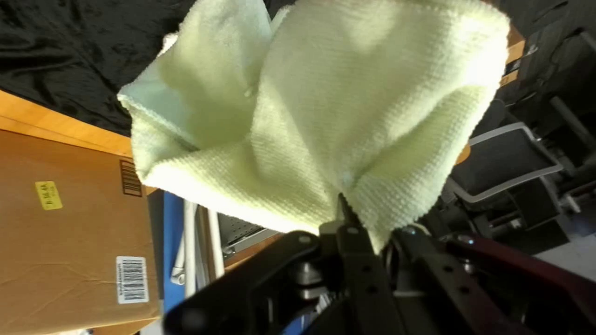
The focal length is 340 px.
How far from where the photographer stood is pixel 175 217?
1321mm

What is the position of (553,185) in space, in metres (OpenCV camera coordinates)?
(3.299, 0.208, 4.428)

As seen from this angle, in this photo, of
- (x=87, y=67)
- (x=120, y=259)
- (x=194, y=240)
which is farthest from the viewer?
(x=194, y=240)

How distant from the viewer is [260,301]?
10.0 centimetres

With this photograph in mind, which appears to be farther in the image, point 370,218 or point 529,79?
point 529,79

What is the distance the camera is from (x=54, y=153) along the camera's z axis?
0.561 m

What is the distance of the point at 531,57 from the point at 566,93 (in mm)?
1305

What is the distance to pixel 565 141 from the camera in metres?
3.858

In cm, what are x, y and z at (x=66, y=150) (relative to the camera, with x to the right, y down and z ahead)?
(-39.4, -3.3, 57.9)

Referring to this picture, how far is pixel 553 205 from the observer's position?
405.0 centimetres

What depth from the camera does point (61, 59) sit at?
455 millimetres

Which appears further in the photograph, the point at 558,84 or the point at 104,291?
the point at 558,84

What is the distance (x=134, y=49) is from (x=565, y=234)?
5274mm

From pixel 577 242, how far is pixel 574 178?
2.595 ft

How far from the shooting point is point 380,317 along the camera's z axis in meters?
0.076

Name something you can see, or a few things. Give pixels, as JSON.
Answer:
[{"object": "cloth", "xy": [377, 102]}]

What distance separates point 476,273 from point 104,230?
581 mm

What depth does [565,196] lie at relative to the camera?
4.399 meters
